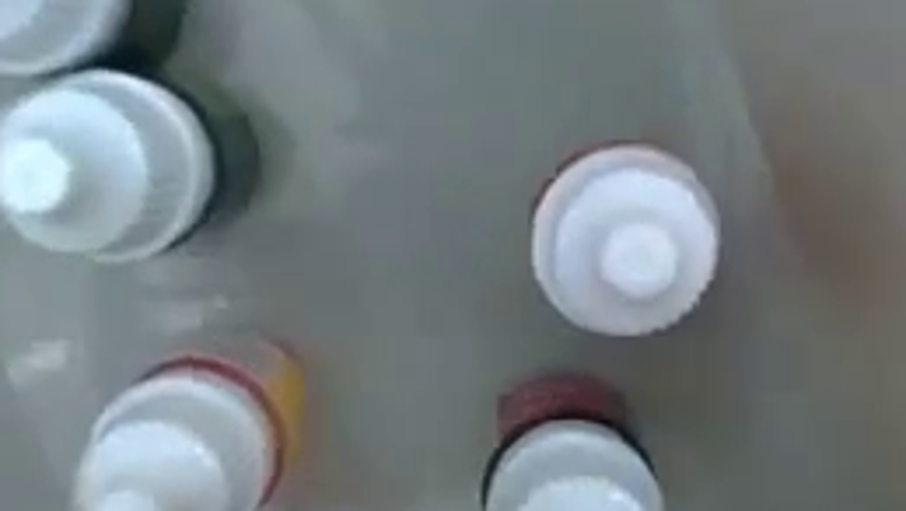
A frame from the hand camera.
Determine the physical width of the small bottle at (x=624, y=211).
1.7 cm.

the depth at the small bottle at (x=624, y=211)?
10.6 cm.

